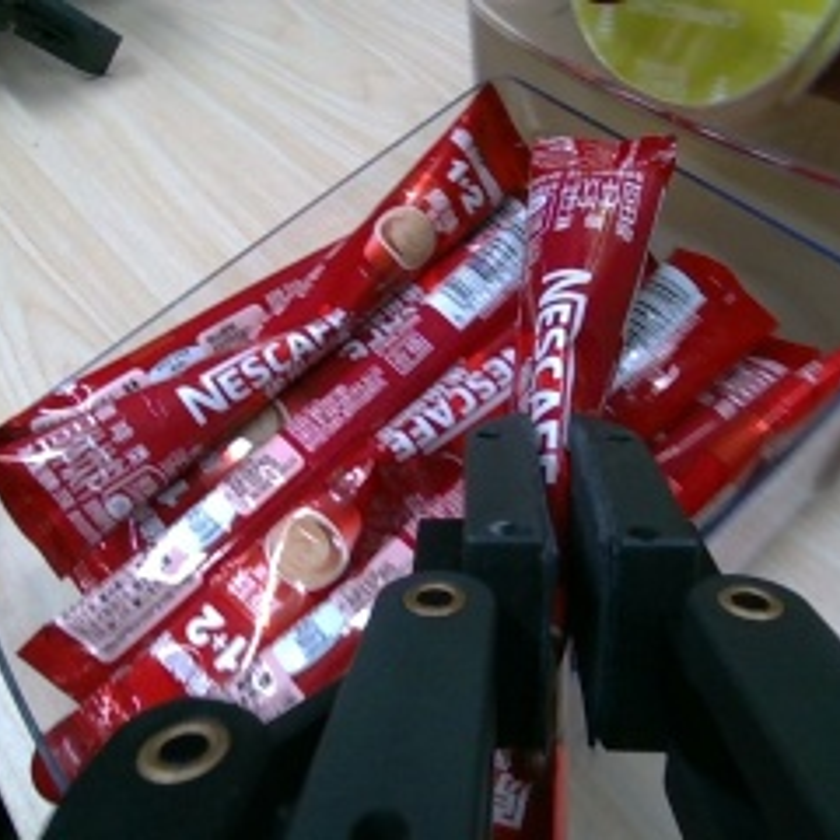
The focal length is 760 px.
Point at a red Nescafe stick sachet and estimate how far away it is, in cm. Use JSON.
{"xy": [71, 474], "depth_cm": 14.3}
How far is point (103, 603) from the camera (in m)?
0.144
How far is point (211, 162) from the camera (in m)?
0.320
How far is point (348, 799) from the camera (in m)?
0.048
